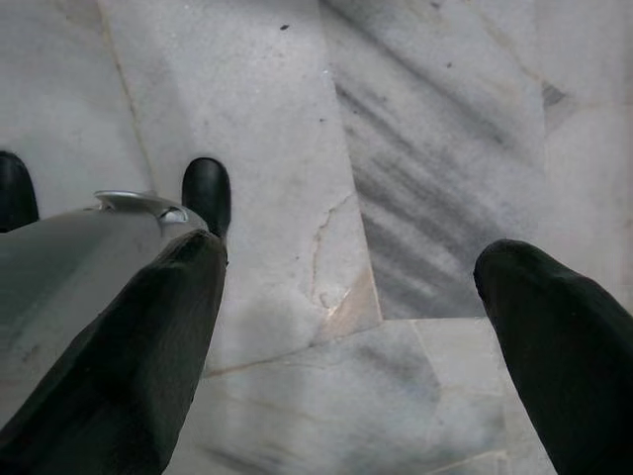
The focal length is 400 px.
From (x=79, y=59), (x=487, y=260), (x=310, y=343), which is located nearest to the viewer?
(x=487, y=260)

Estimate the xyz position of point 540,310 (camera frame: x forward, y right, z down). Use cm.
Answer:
(7.5, 4.2, 1.4)

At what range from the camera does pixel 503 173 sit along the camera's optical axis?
641 mm

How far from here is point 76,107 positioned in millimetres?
544

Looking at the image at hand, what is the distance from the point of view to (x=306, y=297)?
0.64 metres

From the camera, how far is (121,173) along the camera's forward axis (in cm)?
56.8

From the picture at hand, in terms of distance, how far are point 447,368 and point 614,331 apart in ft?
2.26

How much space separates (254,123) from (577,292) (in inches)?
21.66

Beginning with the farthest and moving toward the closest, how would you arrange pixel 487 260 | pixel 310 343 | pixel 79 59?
pixel 310 343 → pixel 79 59 → pixel 487 260

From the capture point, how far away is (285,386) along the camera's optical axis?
0.66m

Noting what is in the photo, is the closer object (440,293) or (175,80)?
(175,80)

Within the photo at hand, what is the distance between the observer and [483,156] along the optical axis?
24.87 inches

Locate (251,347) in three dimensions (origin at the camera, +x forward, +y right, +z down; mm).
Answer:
(641, -104, 179)

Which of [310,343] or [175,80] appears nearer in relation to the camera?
[175,80]

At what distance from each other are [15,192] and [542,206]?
2.596ft

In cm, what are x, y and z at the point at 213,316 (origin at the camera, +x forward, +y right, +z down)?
(9.1, -2.3, 1.8)

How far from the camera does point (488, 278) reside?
0.10 m

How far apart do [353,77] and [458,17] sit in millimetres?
178

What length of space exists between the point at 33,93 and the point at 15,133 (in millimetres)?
59

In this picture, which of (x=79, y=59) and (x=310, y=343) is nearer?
(x=79, y=59)

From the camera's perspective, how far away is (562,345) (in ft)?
0.23

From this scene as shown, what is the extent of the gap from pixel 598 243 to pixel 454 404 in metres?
0.37

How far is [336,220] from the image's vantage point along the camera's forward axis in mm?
620
